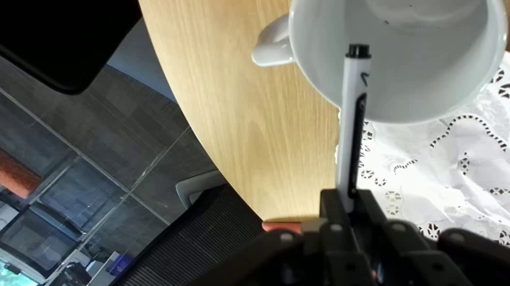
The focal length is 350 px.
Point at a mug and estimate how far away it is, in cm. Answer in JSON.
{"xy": [435, 40], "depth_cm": 21.6}
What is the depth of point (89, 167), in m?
2.852
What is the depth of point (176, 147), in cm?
202.2
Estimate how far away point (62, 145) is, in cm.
267.2
